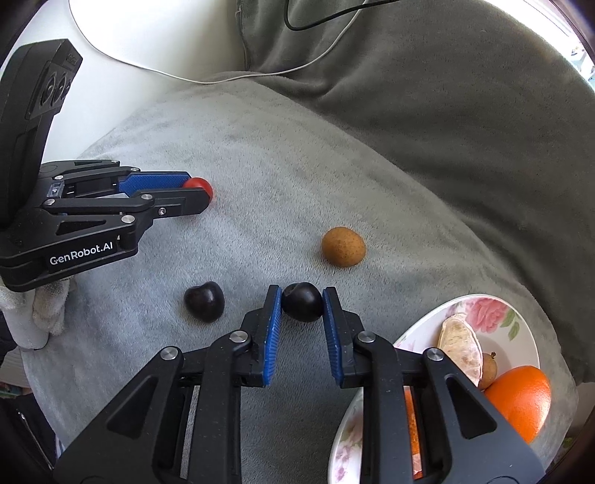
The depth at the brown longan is 0.134 metres.
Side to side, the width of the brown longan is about 0.029 metres.
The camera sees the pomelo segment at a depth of 0.096 metres.
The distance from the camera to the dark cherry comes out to 0.115 metres.
